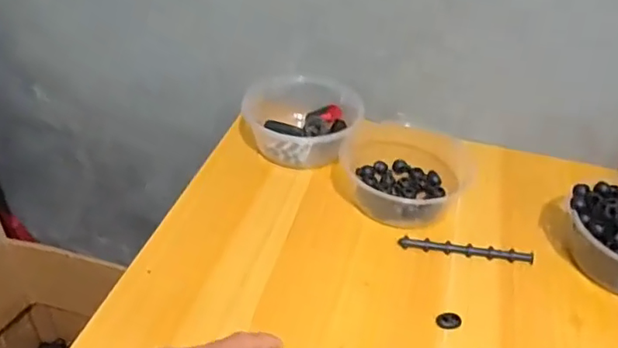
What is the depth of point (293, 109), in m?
0.647
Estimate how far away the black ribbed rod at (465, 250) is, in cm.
56.6
